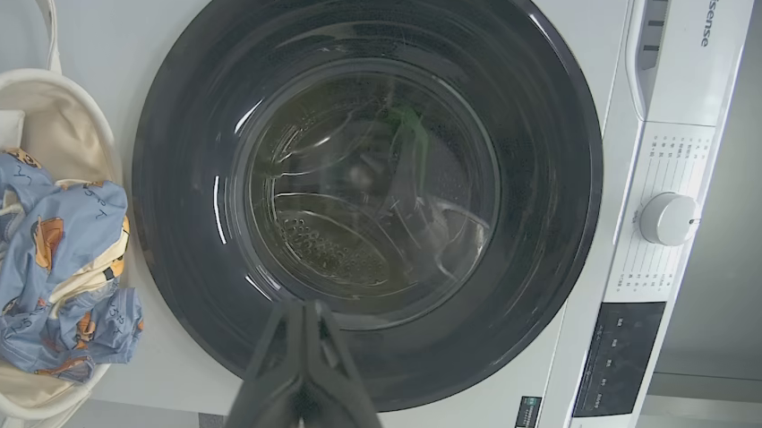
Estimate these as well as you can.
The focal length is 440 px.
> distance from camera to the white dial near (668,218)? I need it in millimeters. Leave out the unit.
467
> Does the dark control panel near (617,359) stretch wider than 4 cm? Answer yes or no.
Yes
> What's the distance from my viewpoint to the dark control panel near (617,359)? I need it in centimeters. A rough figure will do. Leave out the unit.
54
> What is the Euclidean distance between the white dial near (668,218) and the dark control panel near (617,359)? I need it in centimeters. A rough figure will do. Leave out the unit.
19
